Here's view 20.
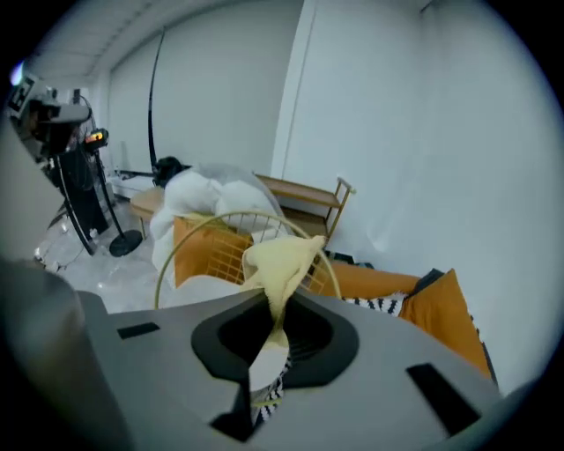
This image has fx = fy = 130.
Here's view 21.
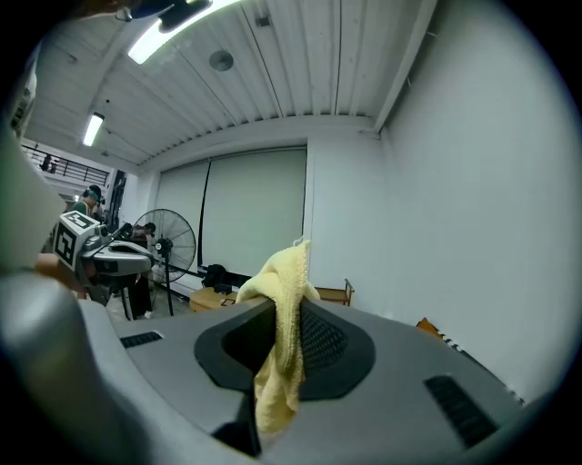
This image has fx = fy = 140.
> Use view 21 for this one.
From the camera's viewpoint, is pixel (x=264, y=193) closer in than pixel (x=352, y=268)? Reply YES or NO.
NO
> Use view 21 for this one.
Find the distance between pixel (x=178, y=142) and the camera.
2.091 meters
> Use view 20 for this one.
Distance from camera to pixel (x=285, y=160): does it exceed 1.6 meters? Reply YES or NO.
NO
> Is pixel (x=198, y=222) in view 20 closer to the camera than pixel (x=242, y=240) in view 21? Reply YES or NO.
YES
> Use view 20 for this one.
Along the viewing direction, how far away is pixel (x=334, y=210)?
1.058 meters
